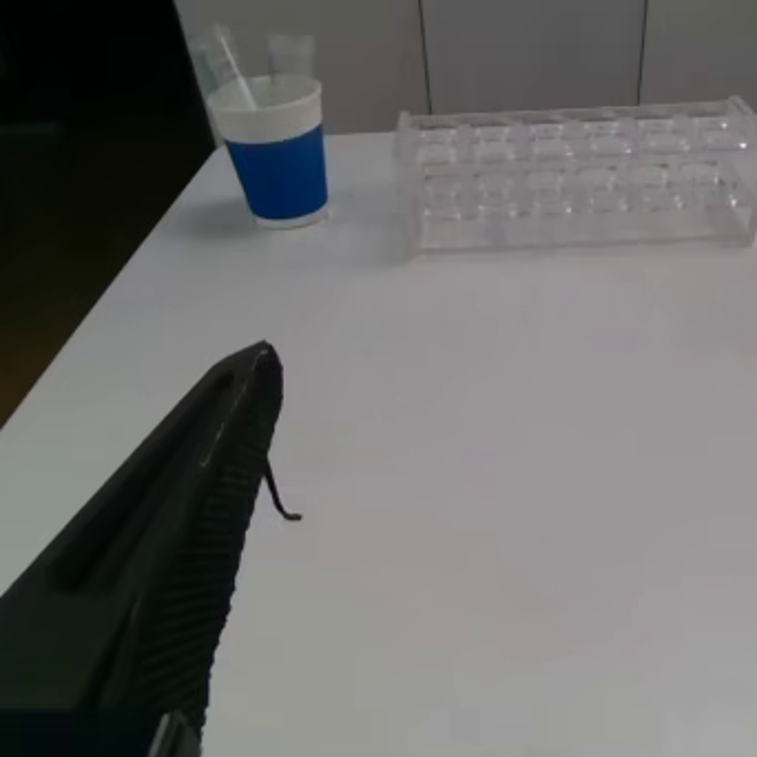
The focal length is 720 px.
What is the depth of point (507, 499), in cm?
32.5
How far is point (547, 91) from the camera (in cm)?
133.6
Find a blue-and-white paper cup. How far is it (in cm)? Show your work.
Pixel: (271, 129)
Edges: (263, 79), (273, 227)
Apparent size = √((273 - 263)² + (227 - 79)²) = 148 px
True size ≈ 10.3 cm
Distance = focal length · true size / apparent size = 720 · 10.3 / 148 = 50.1 cm
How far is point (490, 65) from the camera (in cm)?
130.4
